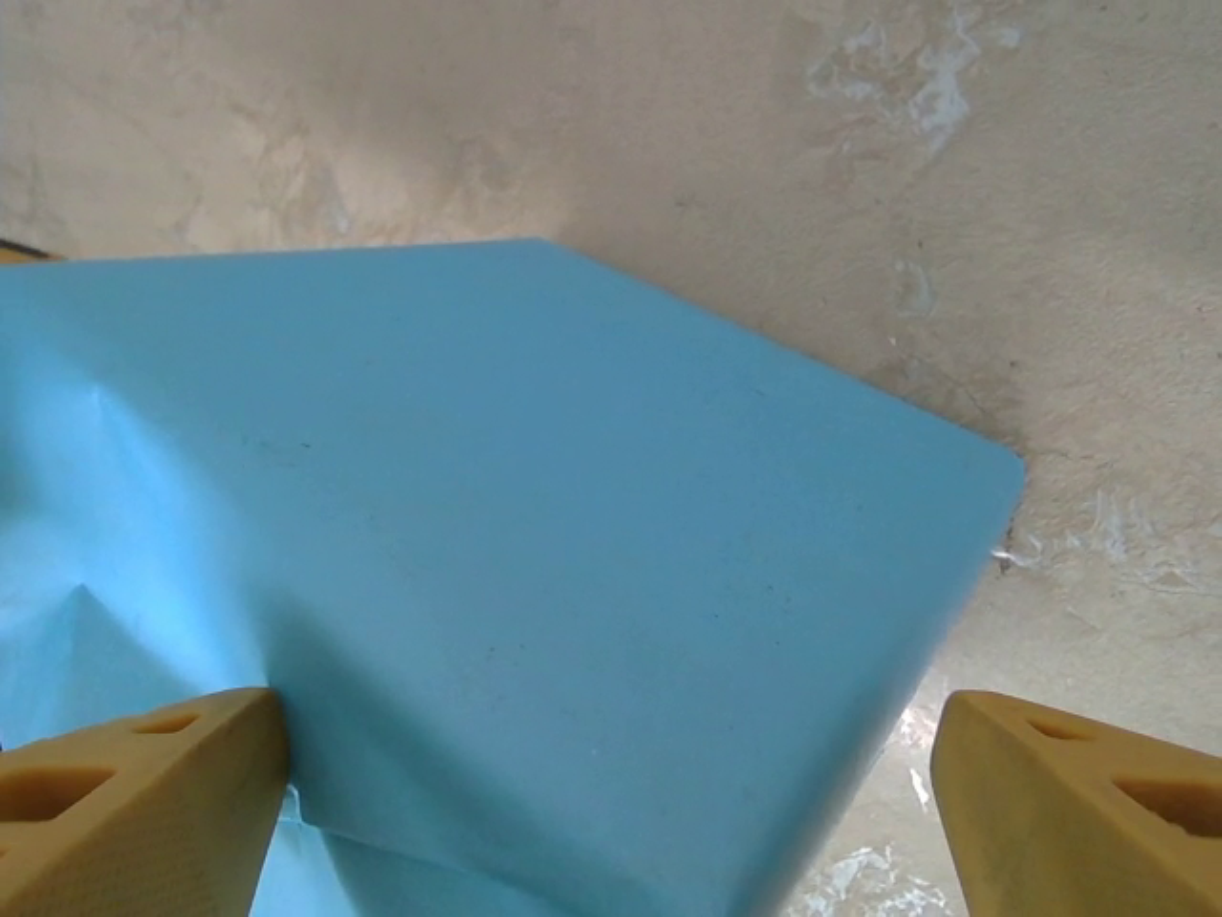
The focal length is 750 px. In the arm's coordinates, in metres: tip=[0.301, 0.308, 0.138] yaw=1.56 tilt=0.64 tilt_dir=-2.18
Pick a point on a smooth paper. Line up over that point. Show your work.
Smooth paper: pixel (535, 574)
Going straight down, the gripper lands at: (612, 725)
Gap right in the picture ≈ -0.006 m
Gap up in the picture ≈ 0.020 m
Picture right, in the arm's axes = (cos(yaw), sin(yaw)) = (cos(1.56), sin(1.56)) = (0.011, 1.000)
Picture up, in the arm's axes = (-sin(yaw), cos(yaw)) = (-1.000, 0.011)
Move = gap right * picture right + gap up * picture up = -0.006 * (0.011, 1.000) + 0.020 * (-1.000, 0.011) = (-0.020, -0.006) m
New position = tip + move = (0.301, 0.308) + (-0.020, -0.006) = (0.281, 0.302) m
Length of the move = sqrt((-0.020)^2 + (-0.006)^2) = 0.021 m
Lined up before moving (within 0.02 m)? 0.021 >= 0.02, so no
